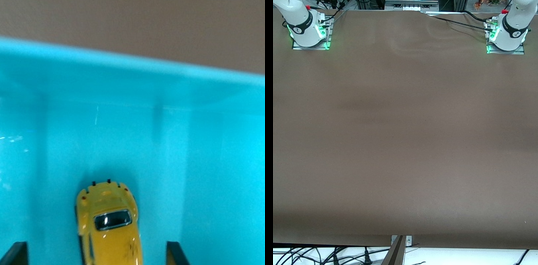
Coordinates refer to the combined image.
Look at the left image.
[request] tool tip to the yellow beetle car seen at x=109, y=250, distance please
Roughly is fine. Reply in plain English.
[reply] The yellow beetle car seen at x=109, y=250 is 1 cm away.
